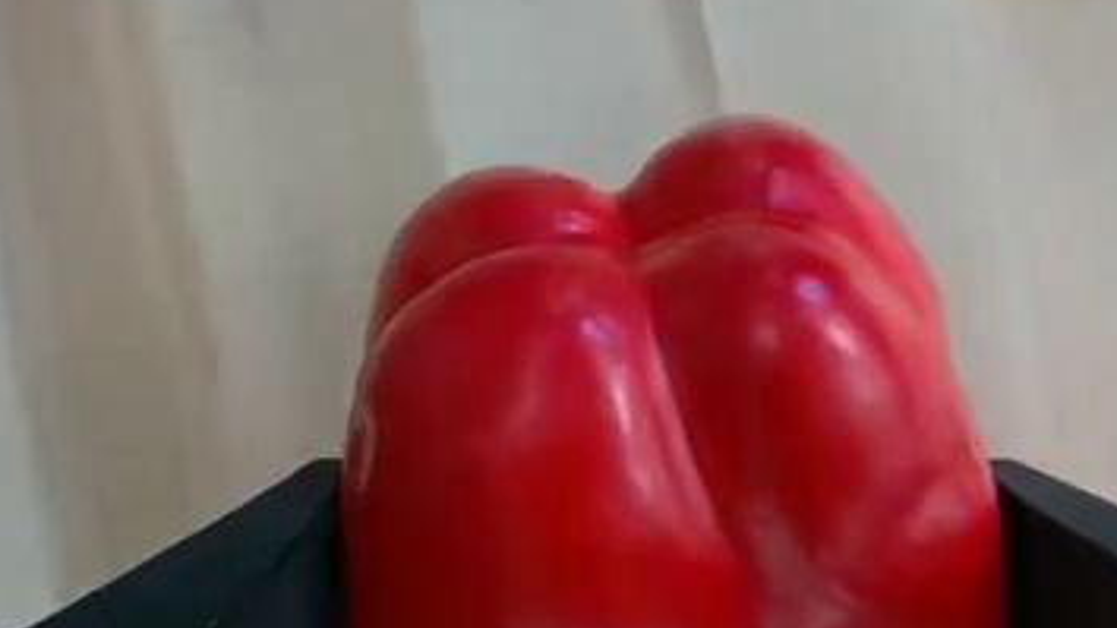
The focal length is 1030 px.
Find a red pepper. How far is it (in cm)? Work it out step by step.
Location: (676, 550)
Endpoints: (344, 537), (993, 501)
Size in the image = sqrt((993 - 344)^2 + (537 - 501)^2) = 650 px
Physical size: about 5.9 cm
Depth = focal length * physical size / size in the image = 1030 * 5.9 / 650 = 9.3 cm
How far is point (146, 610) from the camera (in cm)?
7.1
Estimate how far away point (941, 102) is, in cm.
16.6
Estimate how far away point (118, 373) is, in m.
0.171
